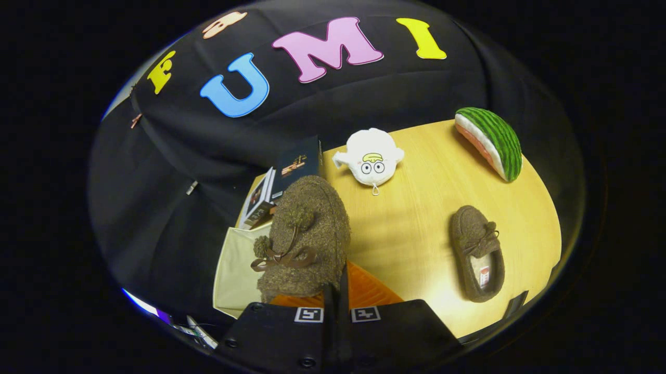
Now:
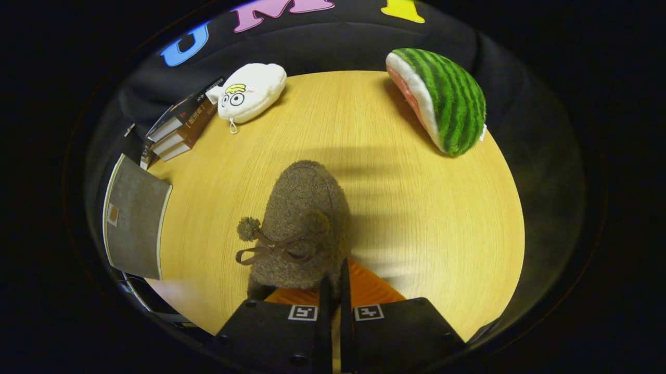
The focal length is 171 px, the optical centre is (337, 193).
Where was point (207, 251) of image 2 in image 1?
[405, 278]
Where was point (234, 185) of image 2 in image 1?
[413, 229]
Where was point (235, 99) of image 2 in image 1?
[377, 168]
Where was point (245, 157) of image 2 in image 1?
[409, 209]
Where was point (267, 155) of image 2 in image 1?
[426, 205]
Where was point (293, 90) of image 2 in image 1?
hidden
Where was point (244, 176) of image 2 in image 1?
[418, 221]
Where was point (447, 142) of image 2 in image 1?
[509, 177]
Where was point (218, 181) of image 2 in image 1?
[394, 228]
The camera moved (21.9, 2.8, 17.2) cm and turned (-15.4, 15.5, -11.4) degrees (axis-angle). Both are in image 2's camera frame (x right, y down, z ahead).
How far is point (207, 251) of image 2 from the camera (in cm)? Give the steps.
Match in image 1: (405, 278)
Lens distortion: too large to triangulate
Estimated depth ≈ 19.3 cm
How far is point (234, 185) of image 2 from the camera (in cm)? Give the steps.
Match in image 1: (413, 229)
Lens distortion: too large to triangulate
Estimated depth ≈ 23.1 cm
